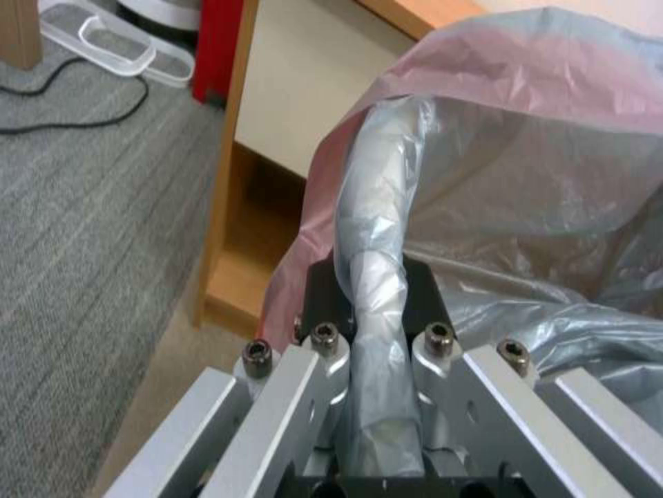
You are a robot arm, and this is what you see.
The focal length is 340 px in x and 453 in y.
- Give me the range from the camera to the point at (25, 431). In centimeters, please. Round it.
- 38 centimetres.
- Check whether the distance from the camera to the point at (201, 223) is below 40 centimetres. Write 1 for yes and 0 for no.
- 0
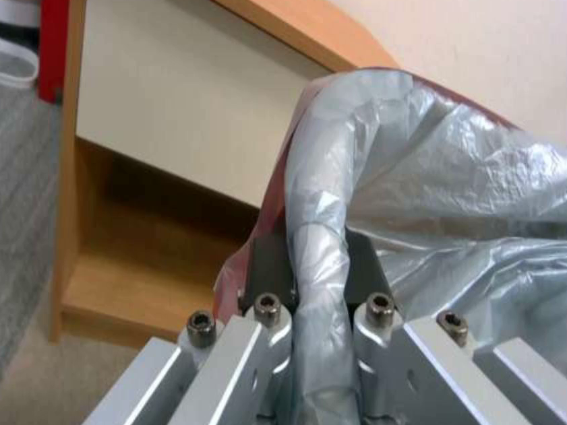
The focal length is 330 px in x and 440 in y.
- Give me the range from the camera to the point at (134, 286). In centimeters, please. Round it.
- 51 centimetres.
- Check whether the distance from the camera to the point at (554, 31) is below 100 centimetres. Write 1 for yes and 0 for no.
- 1
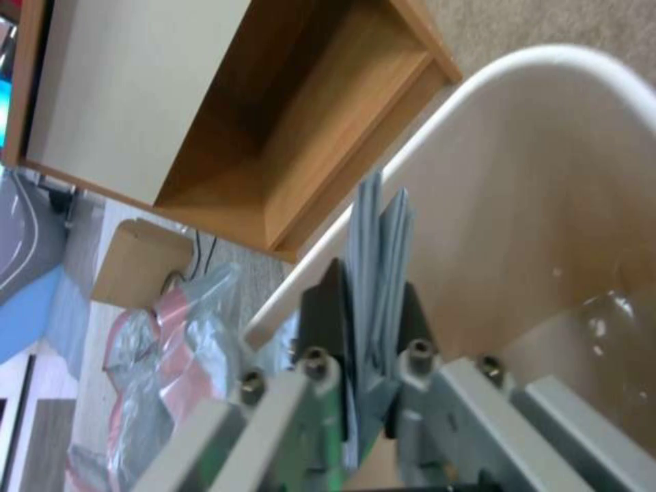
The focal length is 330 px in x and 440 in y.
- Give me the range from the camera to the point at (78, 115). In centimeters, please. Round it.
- 38 centimetres.
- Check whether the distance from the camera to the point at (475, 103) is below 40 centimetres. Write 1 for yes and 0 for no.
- 1
